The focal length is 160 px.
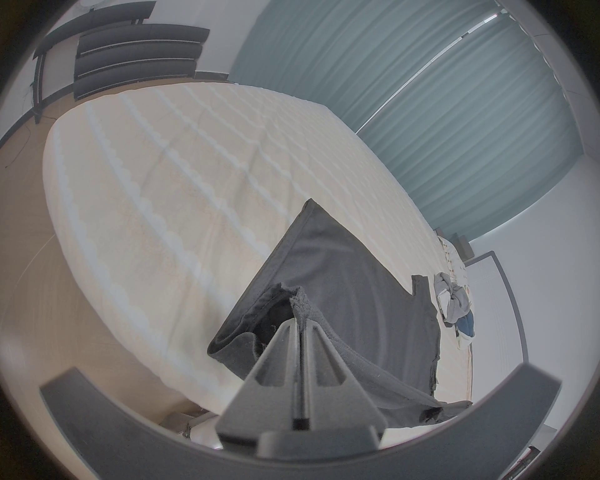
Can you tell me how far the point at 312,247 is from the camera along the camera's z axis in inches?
9.72

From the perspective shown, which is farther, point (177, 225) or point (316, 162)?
point (316, 162)

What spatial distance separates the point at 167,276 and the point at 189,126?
0.265 m

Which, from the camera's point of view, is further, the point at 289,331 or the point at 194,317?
the point at 194,317

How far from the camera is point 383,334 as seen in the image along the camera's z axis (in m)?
0.252

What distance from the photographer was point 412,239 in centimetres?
62.4

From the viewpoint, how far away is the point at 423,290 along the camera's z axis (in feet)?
1.421

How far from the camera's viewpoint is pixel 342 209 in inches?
14.35

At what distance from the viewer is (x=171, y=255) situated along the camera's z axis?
0.137m

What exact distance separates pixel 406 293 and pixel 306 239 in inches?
12.67

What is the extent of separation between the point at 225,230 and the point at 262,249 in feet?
0.167

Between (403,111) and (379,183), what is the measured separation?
105.6cm

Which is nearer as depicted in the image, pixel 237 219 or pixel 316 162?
pixel 237 219

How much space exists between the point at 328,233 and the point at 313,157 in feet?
0.811

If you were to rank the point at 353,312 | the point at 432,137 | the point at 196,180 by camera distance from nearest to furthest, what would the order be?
the point at 196,180 → the point at 353,312 → the point at 432,137

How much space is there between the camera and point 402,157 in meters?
1.251

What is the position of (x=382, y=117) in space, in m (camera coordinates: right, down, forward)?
(0.739, -1.092, 1.132)

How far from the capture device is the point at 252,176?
0.248 m

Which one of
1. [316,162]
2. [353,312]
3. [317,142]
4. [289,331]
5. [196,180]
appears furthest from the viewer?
[317,142]

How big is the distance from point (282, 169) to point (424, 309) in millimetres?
547

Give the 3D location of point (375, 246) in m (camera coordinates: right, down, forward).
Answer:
(0.186, 0.015, 0.378)

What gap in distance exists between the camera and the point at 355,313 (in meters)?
0.235

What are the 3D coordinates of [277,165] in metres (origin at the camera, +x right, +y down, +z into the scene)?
(-0.043, -0.147, 0.302)
